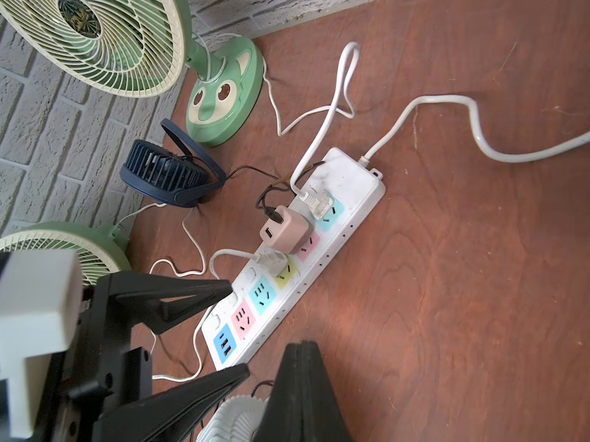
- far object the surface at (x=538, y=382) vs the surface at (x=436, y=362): The surface at (x=436, y=362).
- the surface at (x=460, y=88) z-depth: 24.5 cm.
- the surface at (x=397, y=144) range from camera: 27.6 cm.
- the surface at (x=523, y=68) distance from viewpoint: 21.6 cm.
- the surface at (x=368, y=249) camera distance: 27.3 cm.
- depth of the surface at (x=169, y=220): 55.3 cm.
